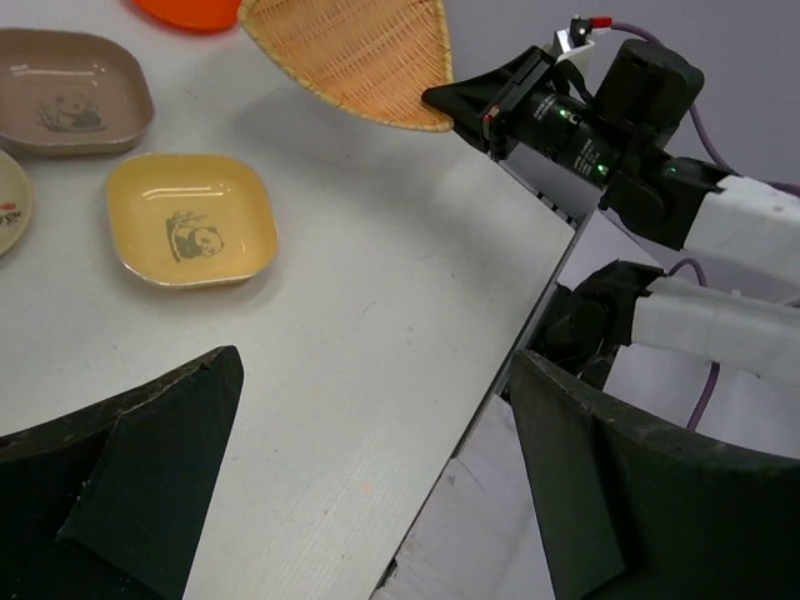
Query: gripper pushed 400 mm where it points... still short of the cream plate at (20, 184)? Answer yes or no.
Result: No
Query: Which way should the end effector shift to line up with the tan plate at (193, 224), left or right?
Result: left
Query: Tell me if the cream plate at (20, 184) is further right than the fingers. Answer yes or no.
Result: No
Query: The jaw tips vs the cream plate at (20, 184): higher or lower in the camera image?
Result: Lower
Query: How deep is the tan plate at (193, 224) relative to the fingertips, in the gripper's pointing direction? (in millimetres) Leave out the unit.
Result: 281
